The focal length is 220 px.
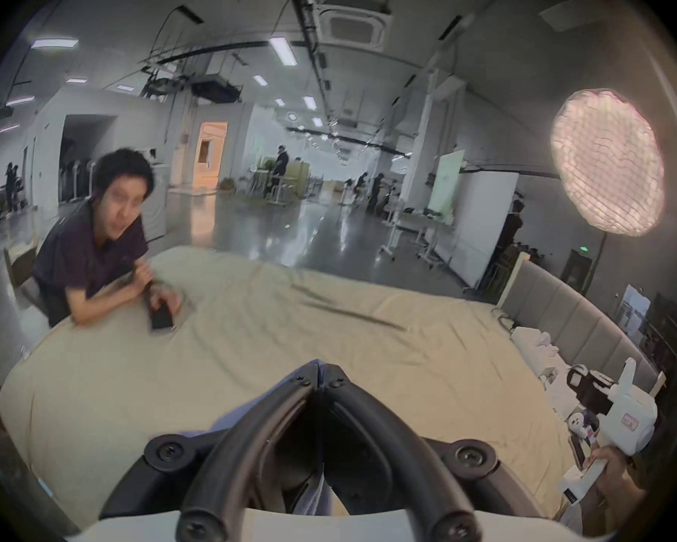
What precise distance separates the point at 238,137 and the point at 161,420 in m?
7.292

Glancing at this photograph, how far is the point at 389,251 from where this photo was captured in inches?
130.29

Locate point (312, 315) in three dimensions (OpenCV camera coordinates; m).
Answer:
(-0.087, 0.147, 0.705)

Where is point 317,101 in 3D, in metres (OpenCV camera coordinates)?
(-0.616, -5.529, 5.626)

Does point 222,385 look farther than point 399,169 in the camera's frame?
No

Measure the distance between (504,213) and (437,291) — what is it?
55.38 inches

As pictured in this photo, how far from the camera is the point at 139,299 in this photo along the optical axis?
522mm

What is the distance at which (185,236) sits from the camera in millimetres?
2432

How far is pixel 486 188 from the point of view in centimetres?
268.8

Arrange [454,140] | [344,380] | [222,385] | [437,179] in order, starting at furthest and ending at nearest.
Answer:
[454,140], [437,179], [222,385], [344,380]

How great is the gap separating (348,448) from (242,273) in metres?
0.897

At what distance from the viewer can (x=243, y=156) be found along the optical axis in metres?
5.591

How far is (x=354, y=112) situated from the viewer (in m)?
5.931

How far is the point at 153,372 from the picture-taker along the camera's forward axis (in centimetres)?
33.1

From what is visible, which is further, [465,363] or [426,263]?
[426,263]

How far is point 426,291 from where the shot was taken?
94.11 inches

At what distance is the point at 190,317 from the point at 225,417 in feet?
1.137

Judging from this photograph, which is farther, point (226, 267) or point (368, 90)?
point (368, 90)

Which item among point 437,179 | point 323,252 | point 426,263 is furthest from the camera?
point 437,179

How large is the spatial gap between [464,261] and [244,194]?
5915 millimetres

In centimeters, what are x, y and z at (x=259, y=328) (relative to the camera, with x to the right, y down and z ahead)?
(-22.5, 16.7, 58.1)

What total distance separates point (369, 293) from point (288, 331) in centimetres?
45.2

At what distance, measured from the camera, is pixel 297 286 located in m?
0.866
